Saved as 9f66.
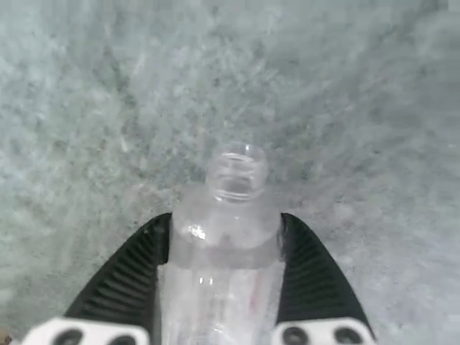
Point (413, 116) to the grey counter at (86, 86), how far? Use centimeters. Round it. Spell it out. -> thirteen centimetres
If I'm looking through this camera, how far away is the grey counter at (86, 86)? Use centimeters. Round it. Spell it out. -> thirteen centimetres
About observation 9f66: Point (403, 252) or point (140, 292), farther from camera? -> point (403, 252)
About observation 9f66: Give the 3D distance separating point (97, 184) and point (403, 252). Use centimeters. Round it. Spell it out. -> fifteen centimetres
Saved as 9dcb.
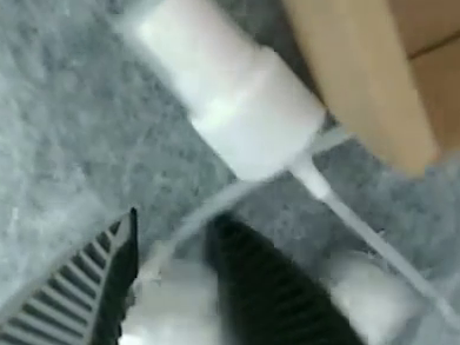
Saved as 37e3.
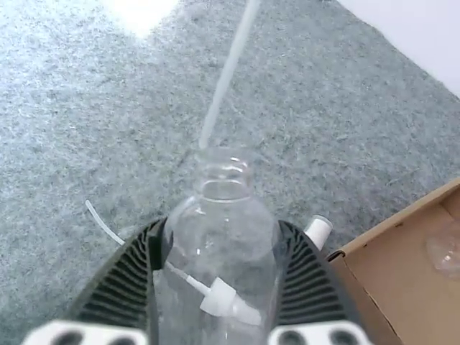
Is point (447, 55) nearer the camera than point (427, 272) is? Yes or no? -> no
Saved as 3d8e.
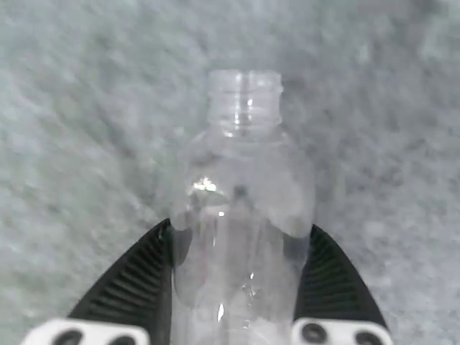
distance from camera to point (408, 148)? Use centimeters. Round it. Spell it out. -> thirteen centimetres
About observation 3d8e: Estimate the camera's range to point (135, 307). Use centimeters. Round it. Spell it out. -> nine centimetres
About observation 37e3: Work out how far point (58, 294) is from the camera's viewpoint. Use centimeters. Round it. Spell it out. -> twenty-two centimetres
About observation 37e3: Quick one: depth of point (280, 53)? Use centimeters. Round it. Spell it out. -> forty-one centimetres
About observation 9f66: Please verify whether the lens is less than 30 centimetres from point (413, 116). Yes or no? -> yes
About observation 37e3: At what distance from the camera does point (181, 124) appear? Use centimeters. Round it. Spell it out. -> thirty-two centimetres
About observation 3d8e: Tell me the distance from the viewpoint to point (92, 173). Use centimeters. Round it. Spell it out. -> twelve centimetres
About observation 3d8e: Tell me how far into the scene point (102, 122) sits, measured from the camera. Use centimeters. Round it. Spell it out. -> twelve centimetres
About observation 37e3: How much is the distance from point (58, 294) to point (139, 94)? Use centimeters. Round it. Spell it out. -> twenty centimetres
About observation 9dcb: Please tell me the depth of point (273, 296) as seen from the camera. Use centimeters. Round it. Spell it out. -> twelve centimetres
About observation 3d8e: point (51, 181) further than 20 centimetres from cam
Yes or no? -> no
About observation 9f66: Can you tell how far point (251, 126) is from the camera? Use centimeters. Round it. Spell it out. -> thirteen centimetres
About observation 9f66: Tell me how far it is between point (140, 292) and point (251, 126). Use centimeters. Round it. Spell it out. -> seven centimetres
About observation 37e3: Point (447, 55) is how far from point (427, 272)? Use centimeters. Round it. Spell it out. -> thirty centimetres
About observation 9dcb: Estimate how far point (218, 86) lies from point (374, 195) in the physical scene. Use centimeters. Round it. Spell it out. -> six centimetres
